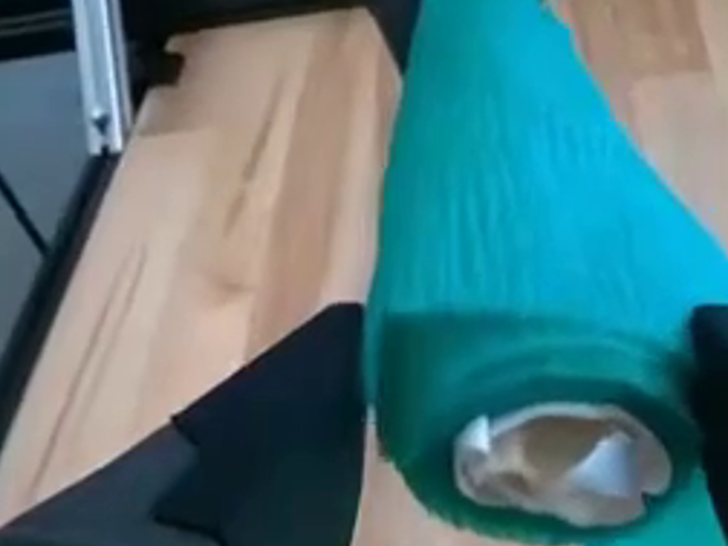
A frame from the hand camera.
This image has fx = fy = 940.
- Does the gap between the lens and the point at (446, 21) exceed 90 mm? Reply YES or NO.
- YES
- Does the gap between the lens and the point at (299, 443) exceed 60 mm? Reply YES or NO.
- YES
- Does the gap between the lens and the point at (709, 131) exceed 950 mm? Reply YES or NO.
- NO
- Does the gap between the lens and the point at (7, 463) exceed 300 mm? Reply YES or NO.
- YES
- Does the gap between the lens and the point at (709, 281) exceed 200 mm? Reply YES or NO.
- NO
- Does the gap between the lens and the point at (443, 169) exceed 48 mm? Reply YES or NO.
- YES
